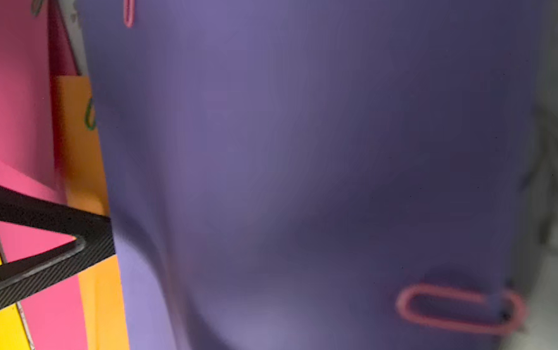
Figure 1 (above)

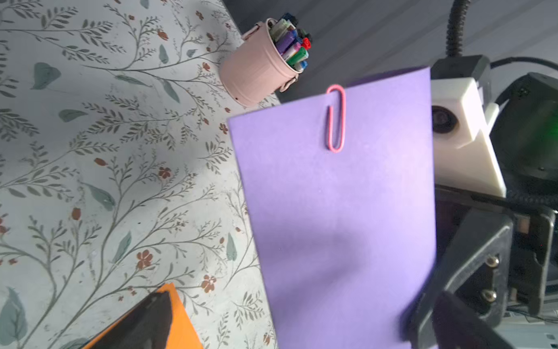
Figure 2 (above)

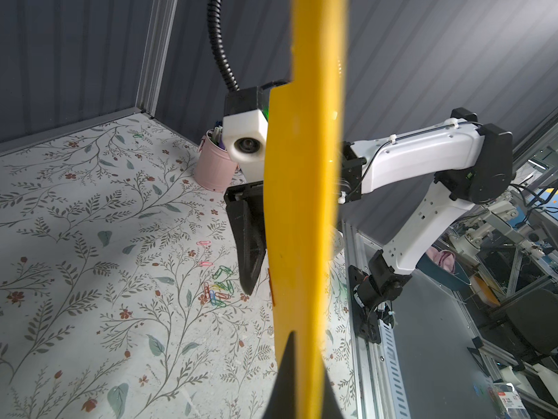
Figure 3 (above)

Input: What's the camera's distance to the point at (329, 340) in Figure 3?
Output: 47.1 cm
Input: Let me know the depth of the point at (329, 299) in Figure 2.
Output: 11.1 cm
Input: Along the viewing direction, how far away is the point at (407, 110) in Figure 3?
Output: 63.1 cm
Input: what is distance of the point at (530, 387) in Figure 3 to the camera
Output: 67.9 cm
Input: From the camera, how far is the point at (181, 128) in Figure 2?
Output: 36.1 cm
